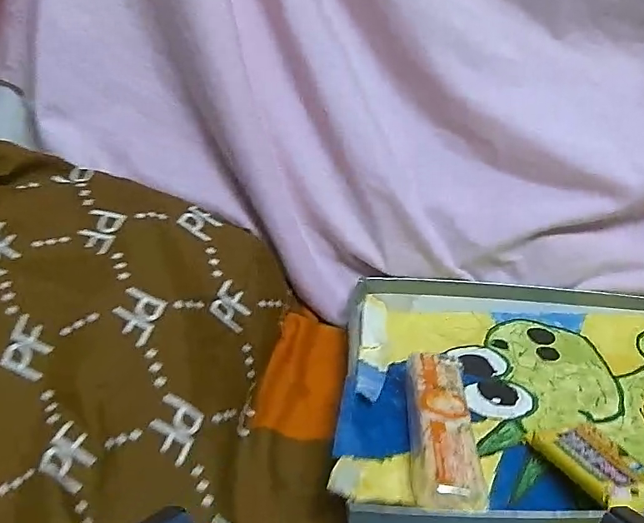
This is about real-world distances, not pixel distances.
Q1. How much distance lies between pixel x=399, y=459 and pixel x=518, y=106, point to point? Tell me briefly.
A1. About 30.5 centimeters, straight-line.

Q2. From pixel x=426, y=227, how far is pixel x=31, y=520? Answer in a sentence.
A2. My estimate is 37.1 centimeters.

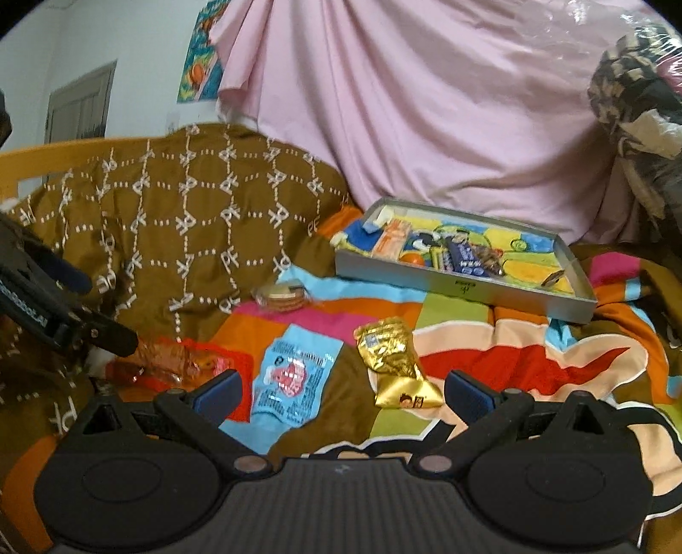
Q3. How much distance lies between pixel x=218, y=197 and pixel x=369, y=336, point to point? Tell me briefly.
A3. About 30.5 centimeters, straight-line.

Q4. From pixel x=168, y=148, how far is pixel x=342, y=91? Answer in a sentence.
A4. My estimate is 35.0 centimeters.

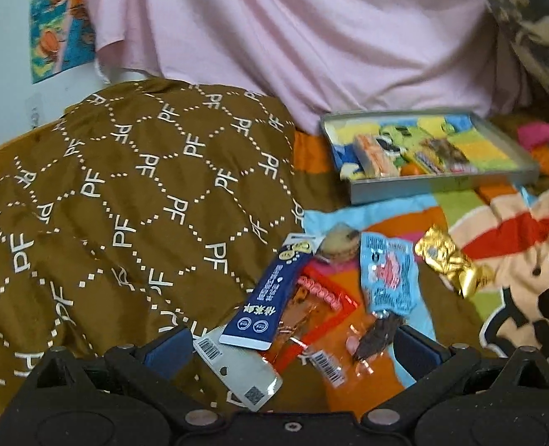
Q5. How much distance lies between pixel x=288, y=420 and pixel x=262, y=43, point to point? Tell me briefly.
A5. About 59.3 centimeters, straight-line.

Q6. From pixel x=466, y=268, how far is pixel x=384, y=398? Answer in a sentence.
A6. My estimate is 20.0 centimeters.

